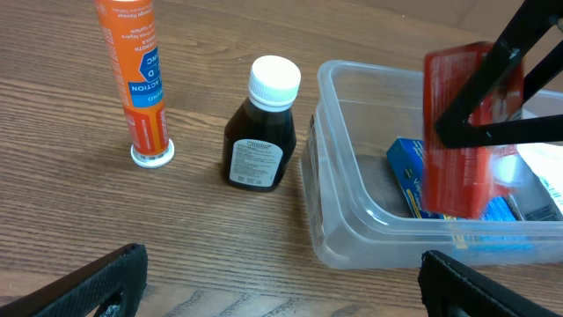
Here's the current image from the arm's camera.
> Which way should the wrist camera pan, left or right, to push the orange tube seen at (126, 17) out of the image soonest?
right
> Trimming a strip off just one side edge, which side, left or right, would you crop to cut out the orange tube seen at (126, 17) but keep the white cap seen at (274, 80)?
left
